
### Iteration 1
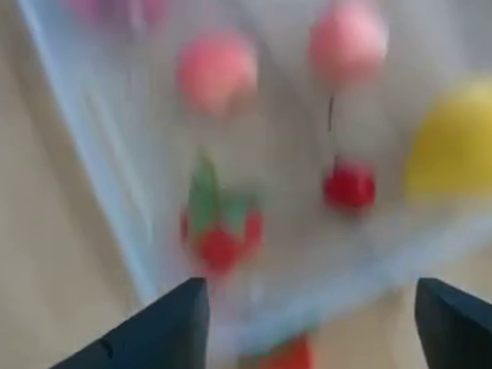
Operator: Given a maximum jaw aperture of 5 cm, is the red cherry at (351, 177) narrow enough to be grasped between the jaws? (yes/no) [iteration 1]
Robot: yes

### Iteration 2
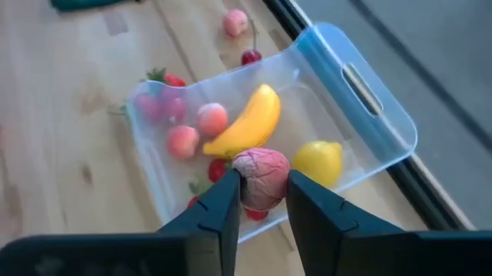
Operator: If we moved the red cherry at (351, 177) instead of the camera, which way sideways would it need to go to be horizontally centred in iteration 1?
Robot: left
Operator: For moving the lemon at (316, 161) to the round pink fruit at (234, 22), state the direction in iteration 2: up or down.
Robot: up
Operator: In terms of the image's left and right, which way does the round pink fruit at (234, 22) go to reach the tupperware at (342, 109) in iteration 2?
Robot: right
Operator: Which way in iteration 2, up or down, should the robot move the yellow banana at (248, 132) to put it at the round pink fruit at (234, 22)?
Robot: up
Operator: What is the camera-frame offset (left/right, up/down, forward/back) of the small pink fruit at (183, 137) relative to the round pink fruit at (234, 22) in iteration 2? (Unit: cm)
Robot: left by 4.5 cm / down by 13.9 cm / back by 6.8 cm
